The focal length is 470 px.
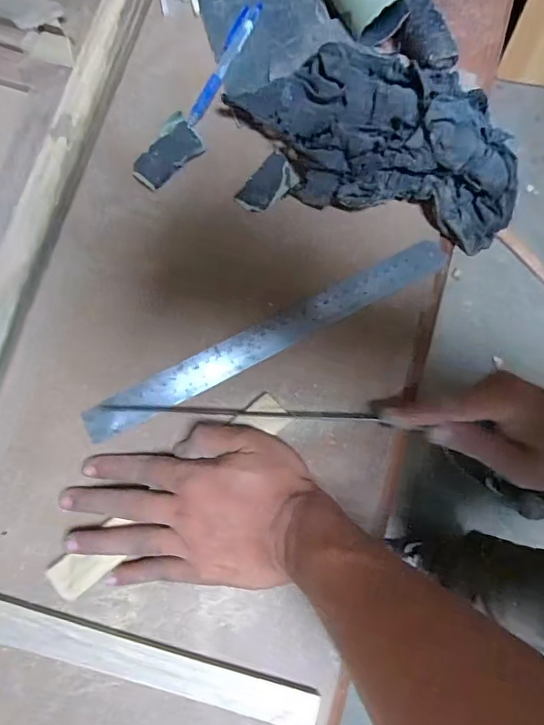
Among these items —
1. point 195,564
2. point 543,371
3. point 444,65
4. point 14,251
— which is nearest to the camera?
point 195,564

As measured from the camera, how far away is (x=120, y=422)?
1.210 ft

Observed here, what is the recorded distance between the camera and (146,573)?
0.34m

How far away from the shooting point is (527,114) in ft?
4.16

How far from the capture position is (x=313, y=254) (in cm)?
40.2

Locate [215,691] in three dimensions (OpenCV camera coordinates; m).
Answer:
(-0.040, 0.233, 0.331)

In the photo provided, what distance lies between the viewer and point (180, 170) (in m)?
0.40

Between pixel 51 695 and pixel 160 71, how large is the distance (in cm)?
50.9

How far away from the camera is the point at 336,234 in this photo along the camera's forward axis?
403 millimetres

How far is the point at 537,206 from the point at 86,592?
54.00 inches

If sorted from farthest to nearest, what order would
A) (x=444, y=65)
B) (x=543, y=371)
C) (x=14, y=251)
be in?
(x=543, y=371) > (x=444, y=65) > (x=14, y=251)

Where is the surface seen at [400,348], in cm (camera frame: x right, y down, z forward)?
(10.6, -1.1, 38.3)

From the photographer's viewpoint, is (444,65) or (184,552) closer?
(184,552)

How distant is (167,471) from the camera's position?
13.35 inches

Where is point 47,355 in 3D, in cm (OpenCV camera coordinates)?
(-17.5, -0.6, 36.4)

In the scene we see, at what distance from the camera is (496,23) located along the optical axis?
0.45 m

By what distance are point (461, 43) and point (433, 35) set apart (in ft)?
0.20

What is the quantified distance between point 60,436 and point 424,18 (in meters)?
0.47

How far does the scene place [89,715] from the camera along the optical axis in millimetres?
333

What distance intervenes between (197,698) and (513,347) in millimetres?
1089

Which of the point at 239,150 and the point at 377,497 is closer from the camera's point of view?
the point at 377,497

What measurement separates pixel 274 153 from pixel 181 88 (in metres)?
0.11

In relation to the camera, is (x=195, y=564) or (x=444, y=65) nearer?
(x=195, y=564)
